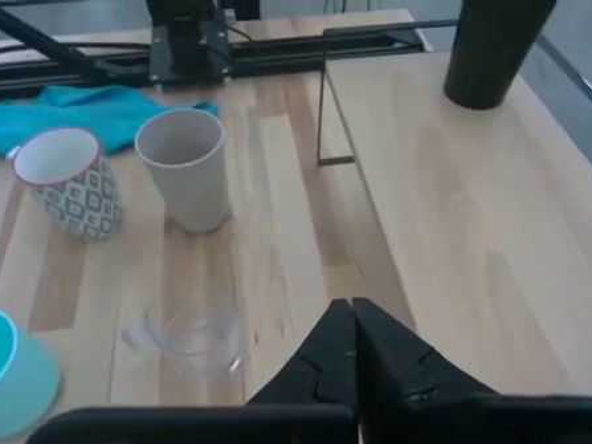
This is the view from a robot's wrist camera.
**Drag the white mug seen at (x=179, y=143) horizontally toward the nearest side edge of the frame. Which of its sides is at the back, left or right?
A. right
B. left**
A

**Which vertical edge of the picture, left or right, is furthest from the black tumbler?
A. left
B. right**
A

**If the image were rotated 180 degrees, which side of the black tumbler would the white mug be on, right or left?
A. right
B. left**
A

